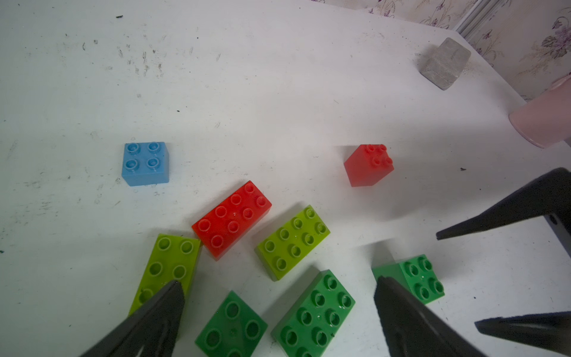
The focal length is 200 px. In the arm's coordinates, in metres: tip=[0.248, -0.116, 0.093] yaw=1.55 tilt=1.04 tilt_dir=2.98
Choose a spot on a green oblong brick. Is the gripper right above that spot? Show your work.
Green oblong brick: at (313, 311)
Spot straight below the gripper: (258, 297)
Gap right in the image ≈ 0.041 m
Gap up in the image ≈ -0.009 m
Image right, in the arm's axes = (cos(yaw), sin(yaw)) = (cos(1.55), sin(1.55)) = (0.021, 1.000)
Image up, in the arm's axes = (-sin(yaw), cos(yaw)) = (-1.000, 0.021)
Move = gap right × image right + gap up × image up = 0.041 × (0.021, 1.000) + (-0.009) × (-1.000, 0.021) = (0.010, 0.041) m
New position = tip + move = (0.248, -0.116) + (0.010, 0.041) = (0.258, -0.075) m
Distance to move = √(0.010² + 0.041²) = 0.042 m
Lined up (within 0.02 m)? 0.042 ≥ 0.02, so no
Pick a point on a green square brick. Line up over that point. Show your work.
Green square brick: at (232, 325)
Spot straight below the gripper: (258, 297)
Gap right in the image ≈ -0.020 m
Gap up in the image ≈ -0.015 m
Image right, in the arm's axes = (cos(yaw), sin(yaw)) = (cos(1.55), sin(1.55)) = (0.021, 1.000)
Image up, in the arm's axes = (-sin(yaw), cos(yaw)) = (-1.000, 0.021)
Move = gap right × image right + gap up × image up = -0.020 × (0.021, 1.000) + (-0.015) × (-1.000, 0.021) = (0.015, -0.020) m
New position = tip + move = (0.248, -0.116) + (0.015, -0.020) = (0.263, -0.136) m
Distance to move = √(0.015² + (-0.020)²) = 0.025 m
Lined up before the move (within 0.02 m)? 0.025 ≥ 0.02, so no
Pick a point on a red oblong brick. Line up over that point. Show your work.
Red oblong brick: at (232, 220)
Spot straight below the gripper: (258, 297)
Gap right in the image ≈ -0.028 m
Gap up in the image ≈ 0.053 m
Image right, in the arm's axes = (cos(yaw), sin(yaw)) = (cos(1.55), sin(1.55)) = (0.021, 1.000)
Image up, in the arm's axes = (-sin(yaw), cos(yaw)) = (-1.000, 0.021)
Move = gap right × image right + gap up × image up = -0.028 × (0.021, 1.000) + 0.053 × (-1.000, 0.021) = (-0.054, -0.027) m
New position = tip + move = (0.248, -0.116) + (-0.054, -0.027) = (0.194, -0.143) m
Distance to move = √((-0.054)² + (-0.027)²) = 0.060 m
Lined up before the move (within 0.02 m)? 0.060 ≥ 0.02, so no
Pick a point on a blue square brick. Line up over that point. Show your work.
Blue square brick: at (145, 164)
Spot straight below the gripper: (258, 297)
Gap right in the image ≈ -0.107 m
Gap up in the image ≈ 0.093 m
Image right, in the arm's axes = (cos(yaw), sin(yaw)) = (cos(1.55), sin(1.55)) = (0.021, 1.000)
Image up, in the arm's axes = (-sin(yaw), cos(yaw)) = (-1.000, 0.021)
Move = gap right × image right + gap up × image up = -0.107 × (0.021, 1.000) + 0.093 × (-1.000, 0.021) = (-0.095, -0.105) m
New position = tip + move = (0.248, -0.116) + (-0.095, -0.105) = (0.153, -0.221) m
Distance to move = √((-0.095)² + (-0.105)²) = 0.142 m
Lined up before the move (within 0.02 m)? 0.142 ≥ 0.02, so no
